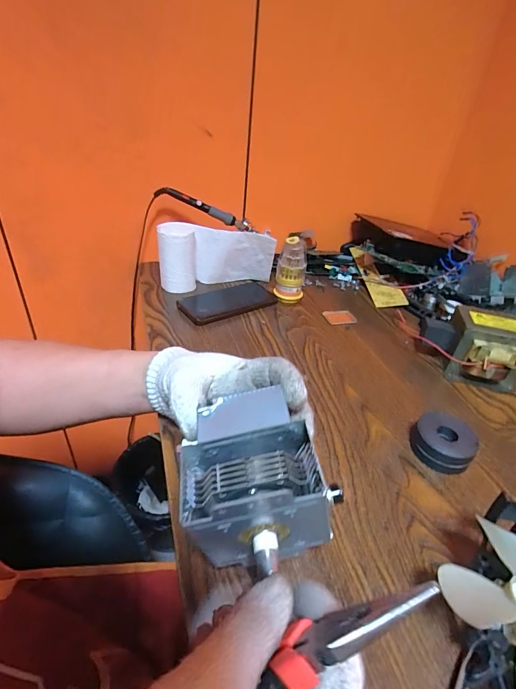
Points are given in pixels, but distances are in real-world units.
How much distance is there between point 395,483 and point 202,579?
0.20 meters

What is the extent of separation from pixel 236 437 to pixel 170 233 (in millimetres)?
435

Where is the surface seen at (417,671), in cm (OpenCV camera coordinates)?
(10.8, 22.1, 24.7)

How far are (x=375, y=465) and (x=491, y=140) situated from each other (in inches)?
28.43

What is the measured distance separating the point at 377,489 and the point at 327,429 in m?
0.08

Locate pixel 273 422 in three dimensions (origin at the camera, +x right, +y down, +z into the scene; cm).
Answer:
(1.1, 5.7, 26.5)

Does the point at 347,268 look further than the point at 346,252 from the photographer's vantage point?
No

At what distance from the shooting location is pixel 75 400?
1.256ft

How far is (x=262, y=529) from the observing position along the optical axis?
24.2 centimetres

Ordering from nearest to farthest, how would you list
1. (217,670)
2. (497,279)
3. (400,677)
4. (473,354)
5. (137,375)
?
(217,670) → (400,677) → (137,375) → (473,354) → (497,279)

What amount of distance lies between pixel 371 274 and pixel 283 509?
576mm

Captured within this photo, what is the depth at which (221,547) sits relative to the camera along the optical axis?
10.90 inches

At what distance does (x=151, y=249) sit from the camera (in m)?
0.74

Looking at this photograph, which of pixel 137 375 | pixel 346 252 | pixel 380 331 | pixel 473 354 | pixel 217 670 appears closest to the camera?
pixel 217 670

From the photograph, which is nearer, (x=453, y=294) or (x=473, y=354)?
(x=473, y=354)

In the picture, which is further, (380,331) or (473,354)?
(380,331)

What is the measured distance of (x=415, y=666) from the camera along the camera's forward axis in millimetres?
249

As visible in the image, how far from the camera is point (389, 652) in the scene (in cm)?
25.2

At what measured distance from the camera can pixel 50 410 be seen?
38.4 centimetres

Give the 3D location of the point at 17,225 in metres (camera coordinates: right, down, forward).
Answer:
(-0.461, -0.228, 0.701)

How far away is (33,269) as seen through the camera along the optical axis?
2.408 ft

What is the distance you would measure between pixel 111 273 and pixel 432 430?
0.68 m

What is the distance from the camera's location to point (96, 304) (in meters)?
0.79
